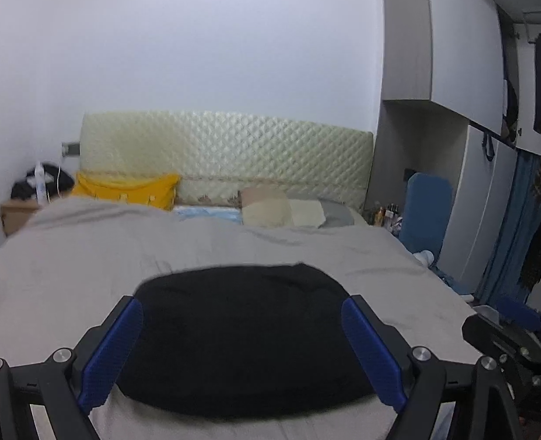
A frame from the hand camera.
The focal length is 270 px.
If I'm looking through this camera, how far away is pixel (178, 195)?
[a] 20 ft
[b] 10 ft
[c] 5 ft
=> c
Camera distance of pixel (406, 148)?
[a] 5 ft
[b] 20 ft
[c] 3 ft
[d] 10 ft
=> a
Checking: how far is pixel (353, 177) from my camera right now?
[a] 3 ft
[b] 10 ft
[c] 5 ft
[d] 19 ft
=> c
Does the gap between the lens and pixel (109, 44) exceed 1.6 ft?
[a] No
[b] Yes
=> b
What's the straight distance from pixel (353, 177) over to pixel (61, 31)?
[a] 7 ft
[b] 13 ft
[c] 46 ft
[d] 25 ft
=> a
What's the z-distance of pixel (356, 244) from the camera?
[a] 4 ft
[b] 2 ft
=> a
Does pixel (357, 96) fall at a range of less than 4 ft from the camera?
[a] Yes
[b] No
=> b
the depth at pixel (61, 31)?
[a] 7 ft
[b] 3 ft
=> b
